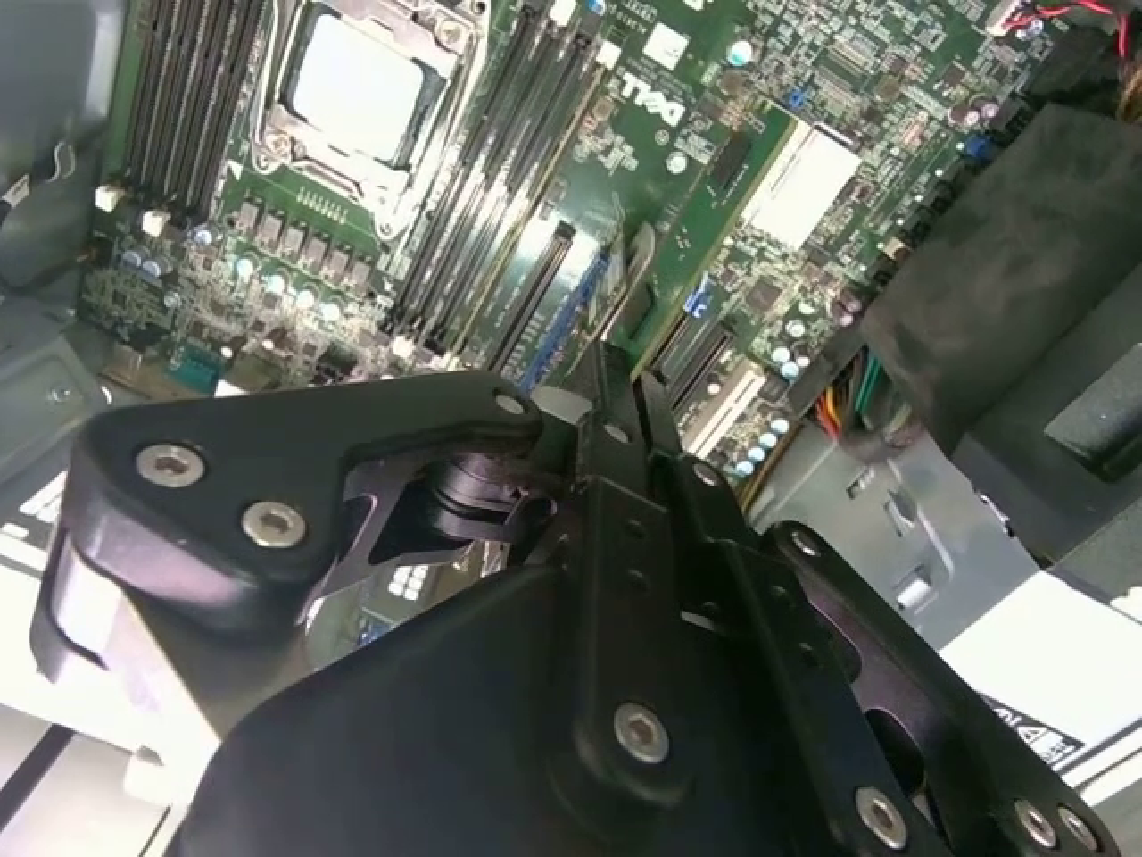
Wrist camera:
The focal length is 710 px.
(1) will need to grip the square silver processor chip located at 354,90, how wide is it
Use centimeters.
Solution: ~4.5cm
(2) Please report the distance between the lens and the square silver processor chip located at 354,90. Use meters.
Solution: ~0.268m
